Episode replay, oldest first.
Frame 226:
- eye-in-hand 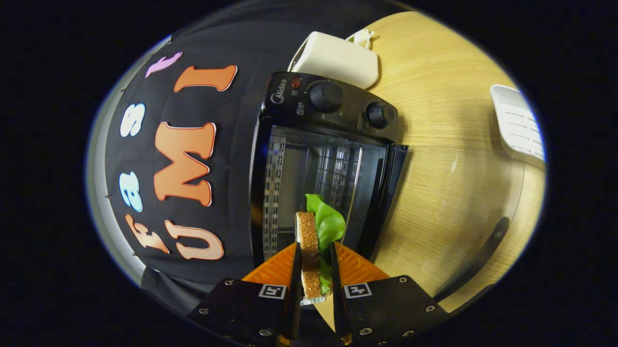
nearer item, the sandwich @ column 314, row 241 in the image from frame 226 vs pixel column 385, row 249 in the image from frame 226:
The sandwich @ column 314, row 241 in the image from frame 226
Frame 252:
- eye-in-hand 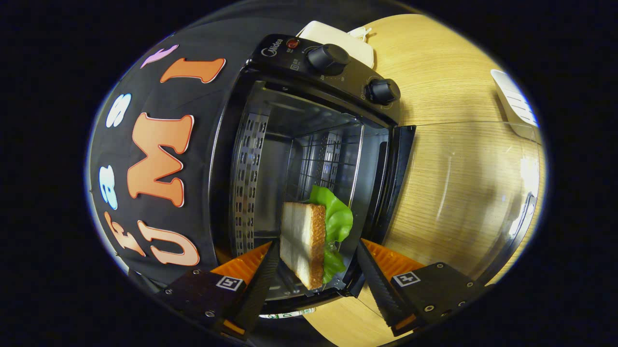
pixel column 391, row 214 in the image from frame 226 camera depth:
8.6 inches
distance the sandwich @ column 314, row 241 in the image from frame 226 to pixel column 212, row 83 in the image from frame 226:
28.8 inches
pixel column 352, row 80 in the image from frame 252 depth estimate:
4.3 inches
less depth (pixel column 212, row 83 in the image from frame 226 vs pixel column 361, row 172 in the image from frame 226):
Pixel column 361, row 172 in the image from frame 226
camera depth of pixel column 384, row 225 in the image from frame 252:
6.3 inches
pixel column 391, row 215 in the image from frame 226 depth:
8.5 inches
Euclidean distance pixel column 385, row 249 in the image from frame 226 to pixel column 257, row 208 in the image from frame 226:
8.2 inches
